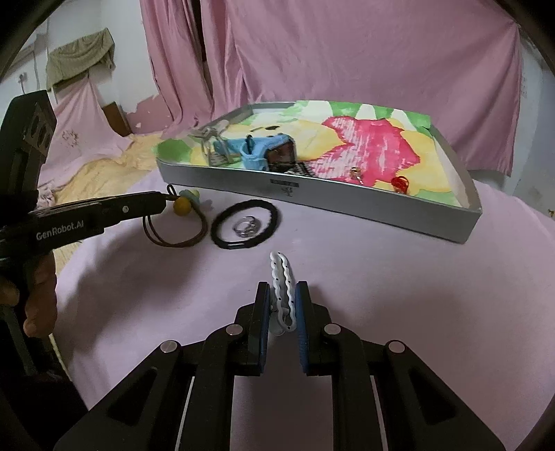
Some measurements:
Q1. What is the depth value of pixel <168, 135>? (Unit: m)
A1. 1.389 meters

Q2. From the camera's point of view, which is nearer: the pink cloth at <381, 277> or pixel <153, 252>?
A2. the pink cloth at <381, 277>

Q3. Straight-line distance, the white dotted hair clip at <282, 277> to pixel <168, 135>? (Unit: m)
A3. 1.733 meters

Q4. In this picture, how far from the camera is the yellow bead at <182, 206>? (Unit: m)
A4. 0.173 meters

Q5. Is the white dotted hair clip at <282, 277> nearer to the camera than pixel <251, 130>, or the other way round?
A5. the white dotted hair clip at <282, 277>

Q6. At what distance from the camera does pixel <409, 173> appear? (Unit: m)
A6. 0.197 meters

